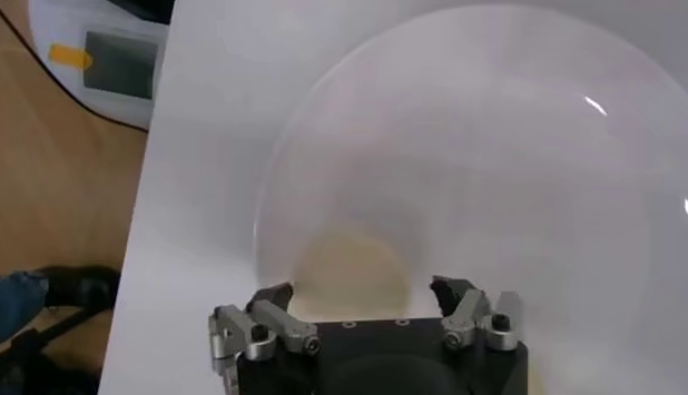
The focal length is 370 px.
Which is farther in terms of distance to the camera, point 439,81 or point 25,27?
point 25,27

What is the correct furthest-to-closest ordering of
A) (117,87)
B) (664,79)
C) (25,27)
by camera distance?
(25,27)
(117,87)
(664,79)

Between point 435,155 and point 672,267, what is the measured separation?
182mm

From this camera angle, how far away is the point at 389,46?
0.245 meters

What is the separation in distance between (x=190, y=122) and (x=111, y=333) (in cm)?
16.6

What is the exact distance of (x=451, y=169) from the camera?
25.7 cm

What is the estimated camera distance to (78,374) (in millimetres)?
1059

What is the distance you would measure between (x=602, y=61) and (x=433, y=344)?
0.224 meters

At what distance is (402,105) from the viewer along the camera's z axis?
254 millimetres

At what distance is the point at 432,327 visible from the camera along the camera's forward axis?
15.8 centimetres

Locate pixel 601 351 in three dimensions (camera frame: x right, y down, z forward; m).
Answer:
(0.181, 0.108, 0.252)

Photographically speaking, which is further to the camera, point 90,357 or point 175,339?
point 90,357

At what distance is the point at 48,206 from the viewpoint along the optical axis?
1039 mm

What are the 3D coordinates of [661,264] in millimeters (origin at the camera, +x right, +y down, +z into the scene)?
(221, 46, 251)

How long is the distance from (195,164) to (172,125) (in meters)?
0.033

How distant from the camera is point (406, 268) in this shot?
25.8cm

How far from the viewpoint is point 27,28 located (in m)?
1.015

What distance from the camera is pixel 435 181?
25.8 centimetres

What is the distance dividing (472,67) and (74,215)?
117.4cm

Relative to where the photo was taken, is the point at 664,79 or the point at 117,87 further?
the point at 117,87

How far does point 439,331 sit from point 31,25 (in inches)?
41.55

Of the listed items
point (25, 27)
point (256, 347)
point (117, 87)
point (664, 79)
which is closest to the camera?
point (256, 347)

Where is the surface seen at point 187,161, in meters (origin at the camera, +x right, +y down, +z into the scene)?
(-0.114, -0.026, 0.267)
